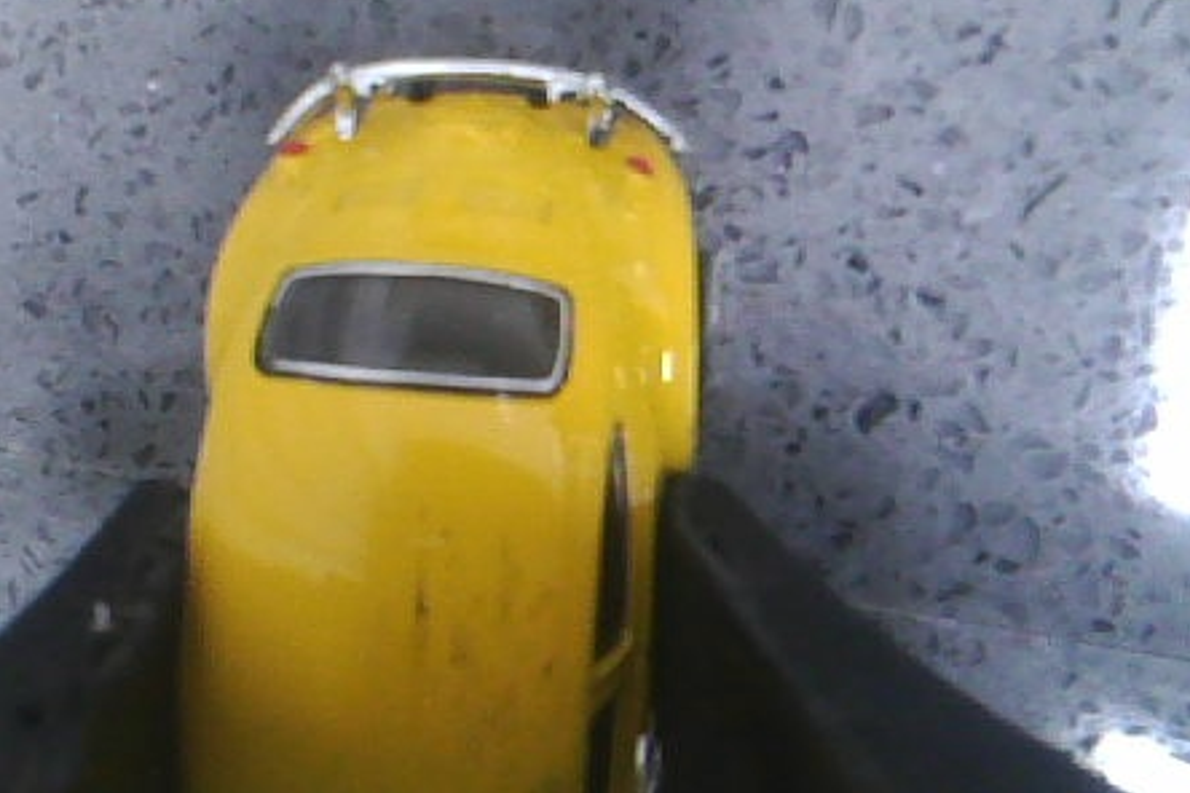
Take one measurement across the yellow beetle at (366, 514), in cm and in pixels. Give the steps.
Physical size ~ 3.5 cm
Opposite edges: (194, 506), (651, 529)
Apparent size = sqrt((651 - 194)**2 + (529 - 506)**2) = 458 px
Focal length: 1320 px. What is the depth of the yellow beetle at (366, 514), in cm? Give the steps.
Depth = focal length * physical size / apparent size = 1320 * 3.5 / 458 = 10.1 cm
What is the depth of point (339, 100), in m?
0.118
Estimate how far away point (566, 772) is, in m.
0.095
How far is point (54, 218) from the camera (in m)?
0.149
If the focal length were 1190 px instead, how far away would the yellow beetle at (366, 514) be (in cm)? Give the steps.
Depth = focal length * physical size / apparent size = 1190 * 3.5 / 458 = 9.1 cm
